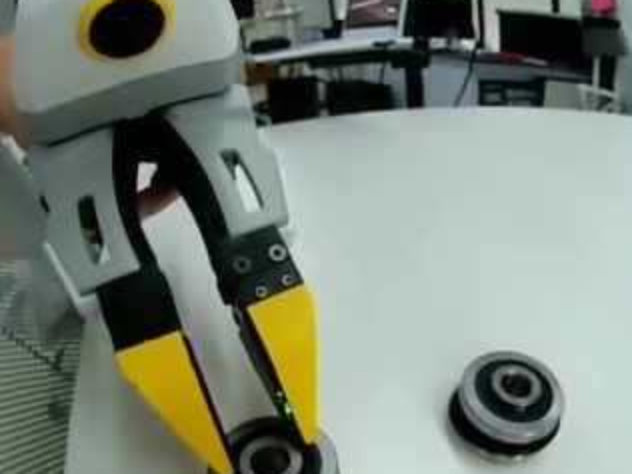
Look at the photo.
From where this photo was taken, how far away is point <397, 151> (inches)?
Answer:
about 17.4 in
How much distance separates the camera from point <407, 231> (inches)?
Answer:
about 11.0 in
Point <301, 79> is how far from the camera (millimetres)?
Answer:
about 2903 mm
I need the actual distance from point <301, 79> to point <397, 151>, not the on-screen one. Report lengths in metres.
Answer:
about 2.682 m
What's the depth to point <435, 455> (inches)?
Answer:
about 5.2 in
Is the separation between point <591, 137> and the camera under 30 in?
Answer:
yes
